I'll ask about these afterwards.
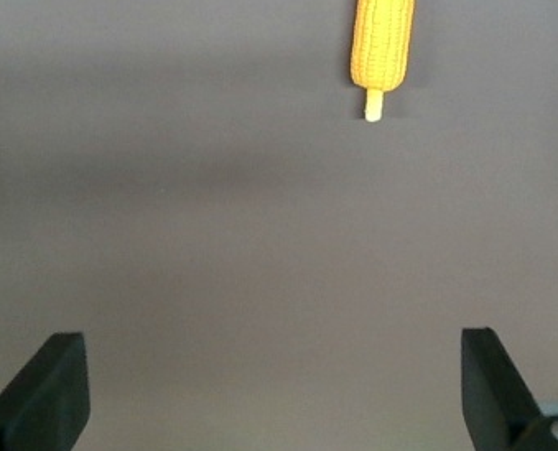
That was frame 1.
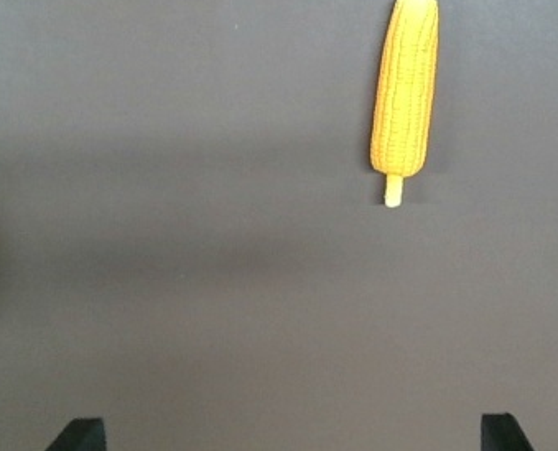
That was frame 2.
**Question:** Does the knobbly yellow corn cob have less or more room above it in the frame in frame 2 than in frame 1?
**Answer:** More.

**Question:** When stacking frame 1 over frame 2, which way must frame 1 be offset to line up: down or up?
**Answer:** Down.

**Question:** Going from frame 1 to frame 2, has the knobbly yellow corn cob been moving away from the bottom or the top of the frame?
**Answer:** The top.

